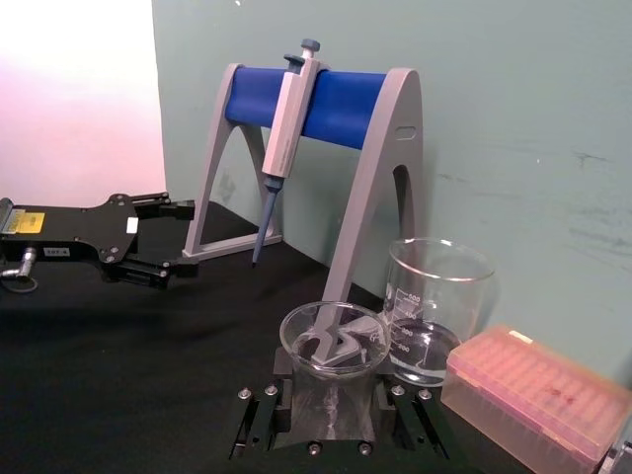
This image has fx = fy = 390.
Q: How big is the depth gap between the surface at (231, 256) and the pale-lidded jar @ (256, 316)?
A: I don't see any pale-lidded jar in this image.
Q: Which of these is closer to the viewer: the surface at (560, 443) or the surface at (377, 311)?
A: The nearer one is the surface at (560, 443).
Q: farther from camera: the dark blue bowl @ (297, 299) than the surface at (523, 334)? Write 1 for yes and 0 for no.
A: This image doesn't seem to have a dark blue bowl in it.
